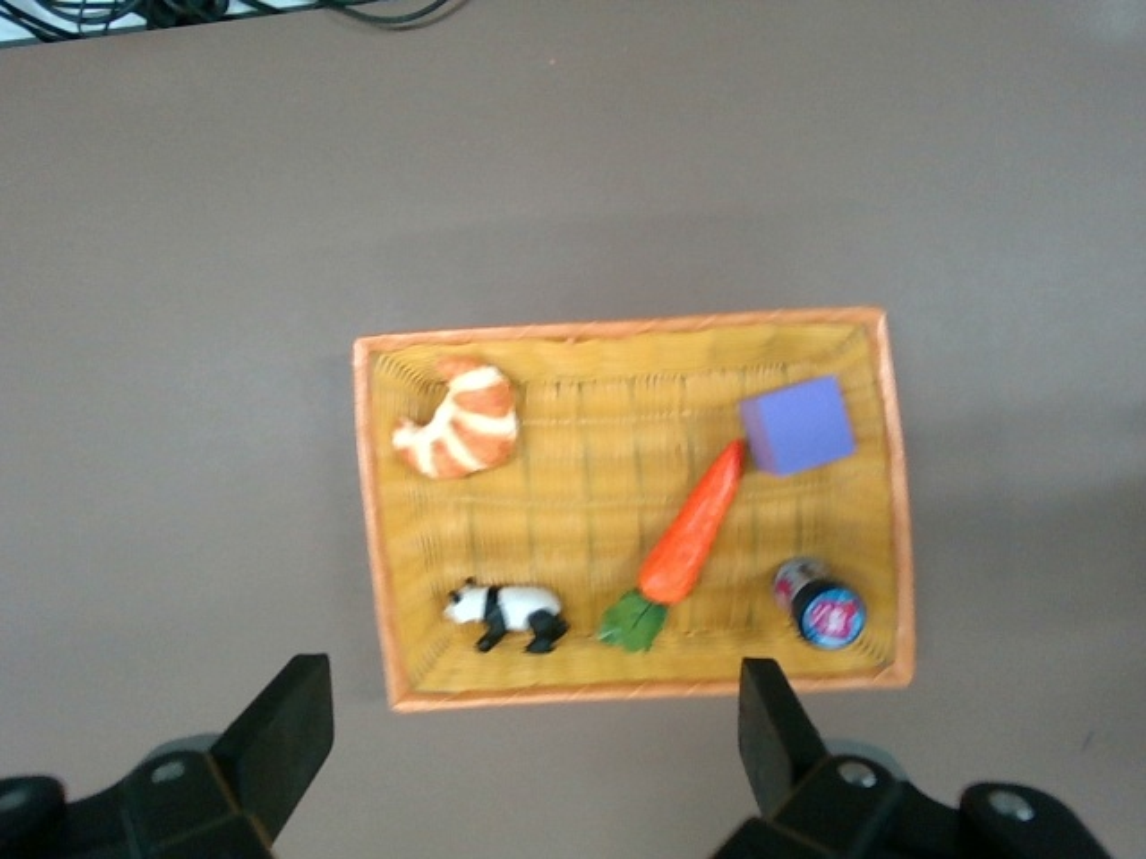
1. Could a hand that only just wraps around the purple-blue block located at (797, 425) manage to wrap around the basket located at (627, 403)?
no
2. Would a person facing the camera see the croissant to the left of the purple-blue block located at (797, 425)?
no
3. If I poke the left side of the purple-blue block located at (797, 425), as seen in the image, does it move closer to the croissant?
no
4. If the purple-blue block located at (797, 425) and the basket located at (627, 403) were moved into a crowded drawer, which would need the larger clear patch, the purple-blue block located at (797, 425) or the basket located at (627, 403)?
the basket
